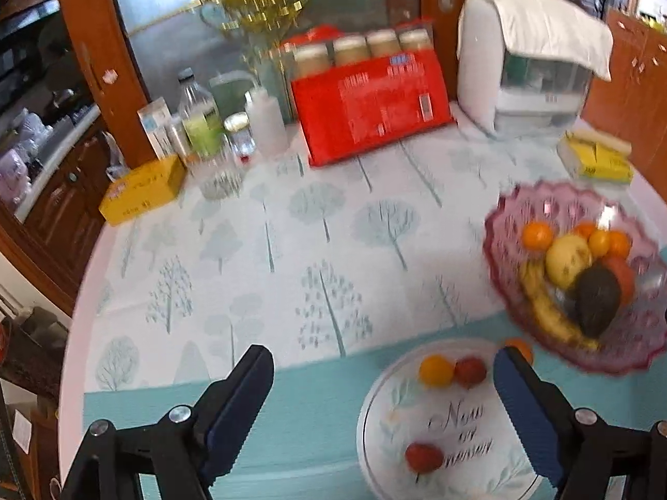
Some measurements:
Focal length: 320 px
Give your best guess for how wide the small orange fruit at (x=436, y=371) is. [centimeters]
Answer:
Maybe 3.5 cm.
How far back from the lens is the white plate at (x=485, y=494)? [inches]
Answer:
About 9.2 in from the camera.
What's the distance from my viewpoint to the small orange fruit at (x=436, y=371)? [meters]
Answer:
Looks like 0.289 m.
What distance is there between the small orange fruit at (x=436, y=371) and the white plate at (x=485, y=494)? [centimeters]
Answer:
It comes to 13.9 cm.
